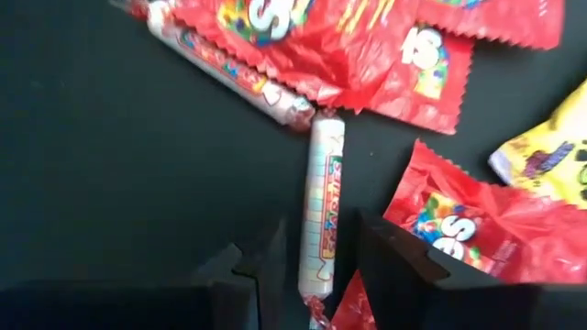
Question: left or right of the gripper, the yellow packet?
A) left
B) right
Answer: B) right

